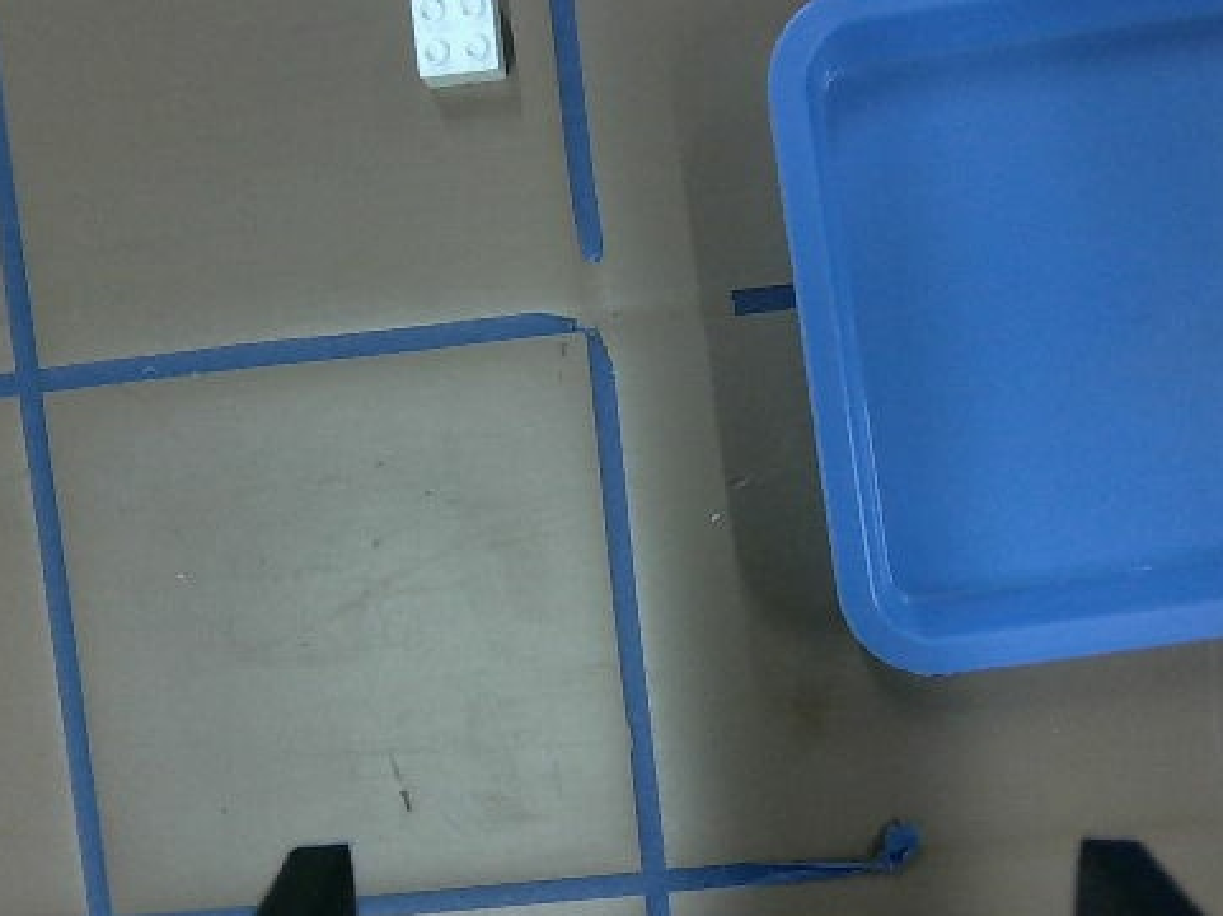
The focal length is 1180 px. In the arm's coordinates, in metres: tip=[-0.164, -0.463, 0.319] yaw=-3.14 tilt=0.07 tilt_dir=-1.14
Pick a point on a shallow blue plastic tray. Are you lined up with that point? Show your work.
Shallow blue plastic tray: pixel (1112, 192)
Going straight down, the gripper lands at: (689, 528)
Gap right in the picture ≈ 0.171 m
Gap up in the picture ≈ 0.134 m
Picture right, in the arm's axes = (cos(yaw), sin(yaw)) = (cos(-3.14), sin(-3.14)) = (-1.000, -0.002)
Picture up, in the arm's axes = (-sin(yaw), cos(yaw)) = (0.002, -1.000)
Move = gap right · picture right + gap up · picture up = 0.171 · (-1.000, -0.002) + 0.134 · (0.002, -1.000) = (-0.171, -0.134) m
Goal = tip + move = (-0.164, -0.463) + (-0.171, -0.134) = (-0.335, -0.597) m
Distance to move = √((-0.171)² + (-0.134)²) = 0.217 m
Lined up (within 0.02 m)? 0.217 ≥ 0.02, so no
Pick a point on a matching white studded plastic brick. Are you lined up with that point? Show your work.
Matching white studded plastic brick: pixel (456, 21)
Going straight down, the gripper lands at: (689, 528)
Gap right in the picture ≈ -0.088 m
Gap up in the picture ≈ 0.204 m
Picture right, in the arm's axes = (cos(yaw), sin(yaw)) = (cos(-3.14), sin(-3.14)) = (-1.000, -0.002)
Picture up, in the arm's axes = (-sin(yaw), cos(yaw)) = (0.002, -1.000)
Move = gap right · picture right + gap up · picture up = -0.088 · (-1.000, -0.002) + 0.204 · (0.002, -1.000) = (0.088, -0.204) m
Goal = tip + move = (-0.164, -0.463) + (0.088, -0.204) = (-0.076, -0.667) m
Distance to move = √(0.088² + (-0.204)²) = 0.222 m
Lined up (within 0.02 m)? 0.222 ≥ 0.02, so no
